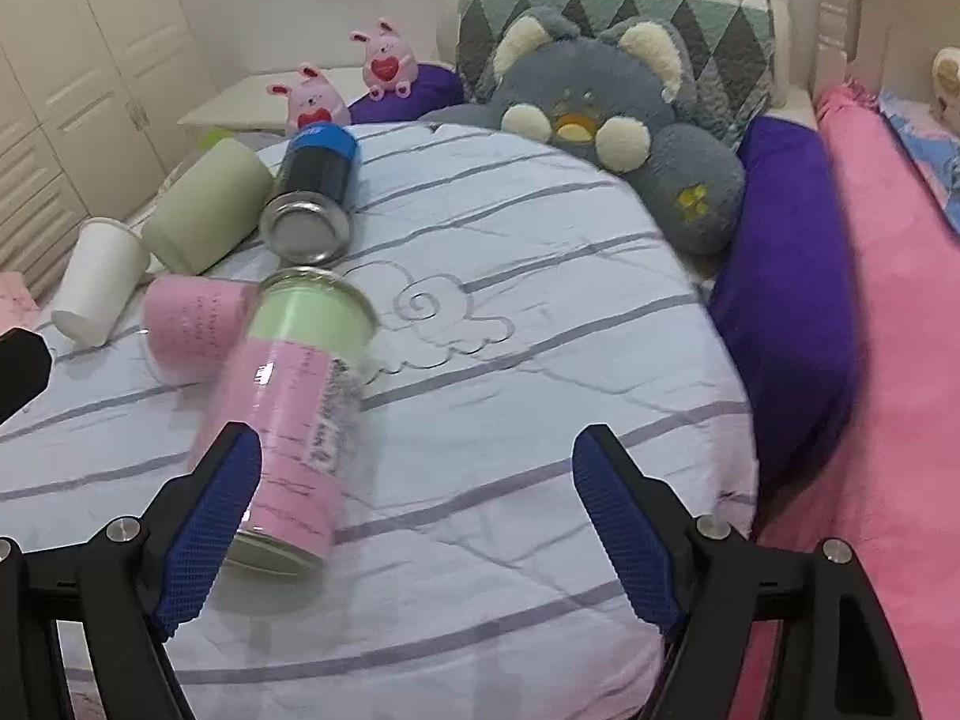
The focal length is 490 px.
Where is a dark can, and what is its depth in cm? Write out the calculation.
Pixel: (306, 228)
Opposite edges: (273, 189), (350, 197)
Apparent size = sqrt((350 - 273)**2 + (197 - 189)**2) = 77 px
Actual size ~ 5.3 cm
Distance from the camera = focal length * actual size / apparent size = 490 * 5.3 / 77 = 33.7 cm
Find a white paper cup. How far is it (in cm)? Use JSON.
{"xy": [109, 260], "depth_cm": 33.1}
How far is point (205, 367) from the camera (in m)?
0.256
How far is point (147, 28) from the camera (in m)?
1.563
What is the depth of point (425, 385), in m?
0.249
